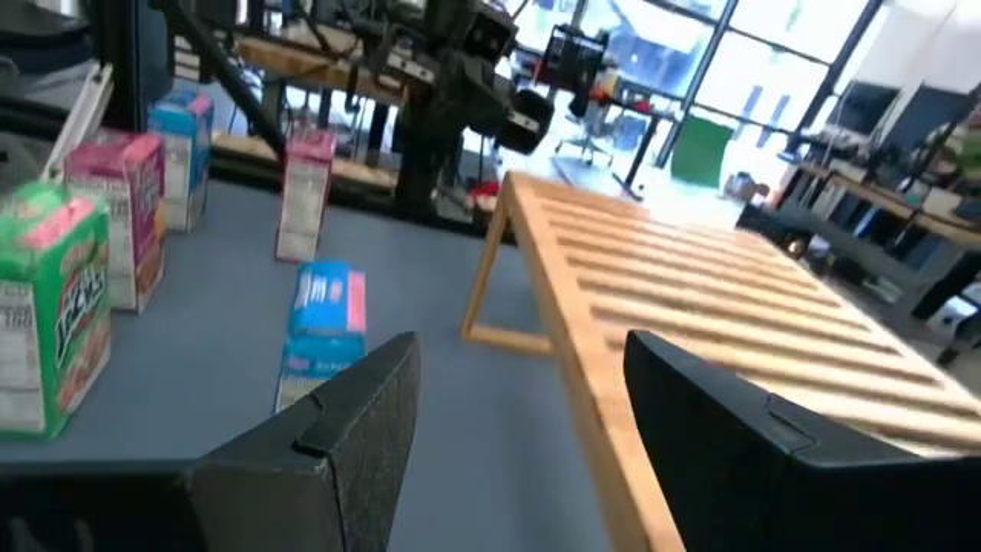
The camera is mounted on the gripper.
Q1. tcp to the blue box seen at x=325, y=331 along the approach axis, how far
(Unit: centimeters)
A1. 11.7 centimeters.

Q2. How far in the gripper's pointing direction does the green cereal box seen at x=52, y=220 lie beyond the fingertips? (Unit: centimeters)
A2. 15.2 centimeters.

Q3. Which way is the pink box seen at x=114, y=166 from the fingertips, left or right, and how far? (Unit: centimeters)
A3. Left by 25.9 centimeters.

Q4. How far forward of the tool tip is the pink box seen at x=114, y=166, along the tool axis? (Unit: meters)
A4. 0.235 meters.

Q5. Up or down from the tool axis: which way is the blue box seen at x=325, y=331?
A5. Down.

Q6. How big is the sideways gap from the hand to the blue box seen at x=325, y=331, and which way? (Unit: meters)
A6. Left by 0.088 meters.

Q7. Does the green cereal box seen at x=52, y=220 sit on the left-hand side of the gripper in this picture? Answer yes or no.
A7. Yes.

